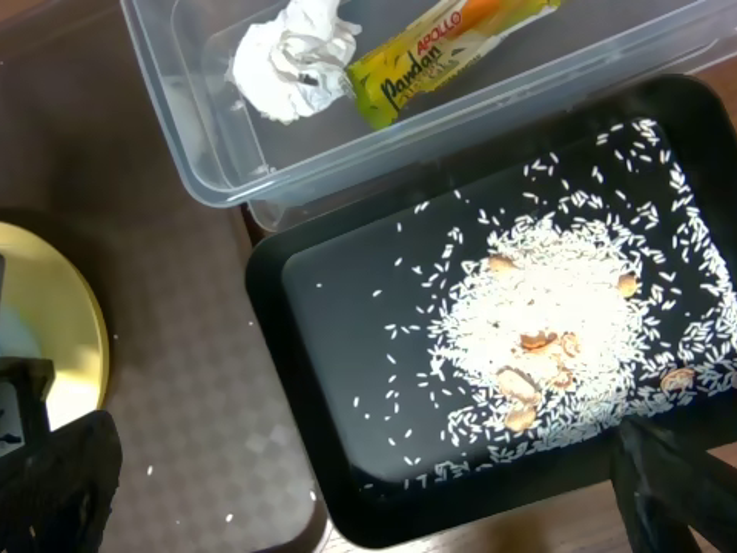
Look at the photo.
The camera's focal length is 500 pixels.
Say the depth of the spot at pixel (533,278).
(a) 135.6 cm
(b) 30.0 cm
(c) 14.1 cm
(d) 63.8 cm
b
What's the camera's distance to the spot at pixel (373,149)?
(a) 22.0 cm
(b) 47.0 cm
a
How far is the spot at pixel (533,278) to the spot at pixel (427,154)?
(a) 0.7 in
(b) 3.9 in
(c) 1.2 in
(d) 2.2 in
b
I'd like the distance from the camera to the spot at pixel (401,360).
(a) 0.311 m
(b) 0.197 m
a
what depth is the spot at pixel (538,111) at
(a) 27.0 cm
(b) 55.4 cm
a
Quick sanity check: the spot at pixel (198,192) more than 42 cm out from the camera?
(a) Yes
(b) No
b
